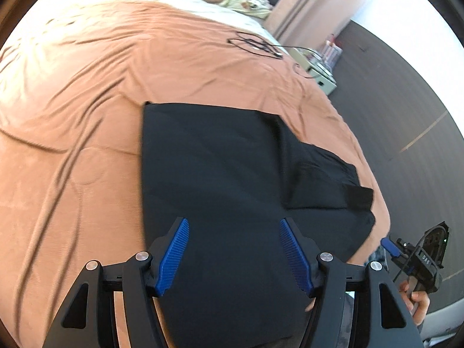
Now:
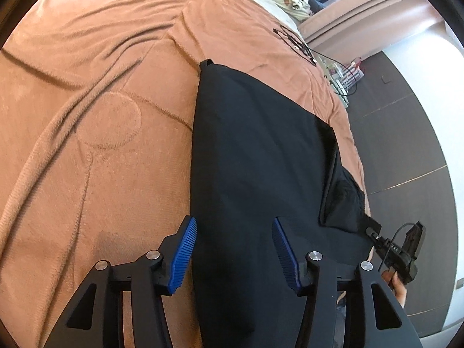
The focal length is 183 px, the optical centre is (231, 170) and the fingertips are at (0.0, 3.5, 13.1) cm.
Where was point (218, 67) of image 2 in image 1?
[153, 106]
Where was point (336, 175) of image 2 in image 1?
[294, 158]
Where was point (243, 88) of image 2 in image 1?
[169, 116]
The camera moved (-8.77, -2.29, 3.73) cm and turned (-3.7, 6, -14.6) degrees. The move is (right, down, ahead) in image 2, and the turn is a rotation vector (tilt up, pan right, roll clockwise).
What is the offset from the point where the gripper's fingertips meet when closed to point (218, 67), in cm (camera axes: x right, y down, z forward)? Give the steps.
Same point in image 1: (153, 106)
Lens distortion: too large to triangulate
Depth ≈ 16.2 cm
Right of the camera ≈ -1.3 cm
Down from the camera ≈ -10.4 cm
From the fingertips = (right, down, depth) − fingertips = (-1.3, -10.4, 16.2) − (0.0, 3.5, 13.1) = (-1.3, -13.9, 3.1) cm
Would closing now pinch that exact spot? no
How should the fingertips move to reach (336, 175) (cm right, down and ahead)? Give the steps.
Same point in image 1: (294, 158)
Lens distortion: too large to triangulate
Depth ≈ 24.6 cm
Right of the camera ≈ 16.1 cm
Down from the camera ≈ 0.7 cm
From the fingertips = (right, down, depth) − fingertips = (16.1, 0.7, 24.6) − (0.0, 3.5, 13.1) = (16.1, -2.8, 11.5) cm
Would closing now pinch that exact spot? no
